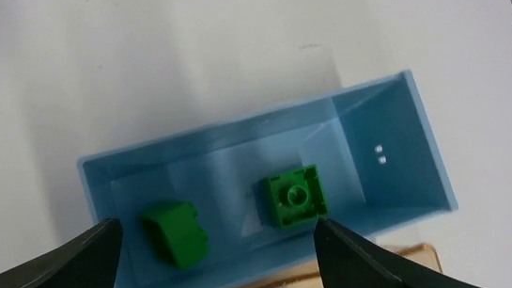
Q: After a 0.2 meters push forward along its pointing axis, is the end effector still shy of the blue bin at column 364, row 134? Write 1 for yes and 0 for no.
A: 0
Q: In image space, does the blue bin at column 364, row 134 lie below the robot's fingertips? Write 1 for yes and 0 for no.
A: 0
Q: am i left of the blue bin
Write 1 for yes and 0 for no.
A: 1
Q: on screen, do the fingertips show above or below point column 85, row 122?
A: below
